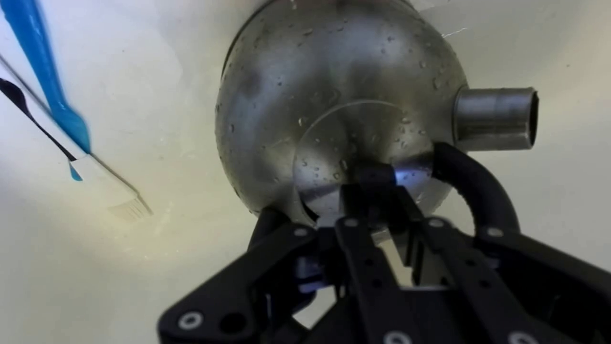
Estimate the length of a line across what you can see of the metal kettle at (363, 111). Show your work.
Actual size ≈ 17.0 cm
Edges: (216, 111), (536, 111)
Size in the image = 536 − 216 = 320 px
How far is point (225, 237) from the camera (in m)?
0.400
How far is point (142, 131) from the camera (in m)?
0.317
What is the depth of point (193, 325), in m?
0.081
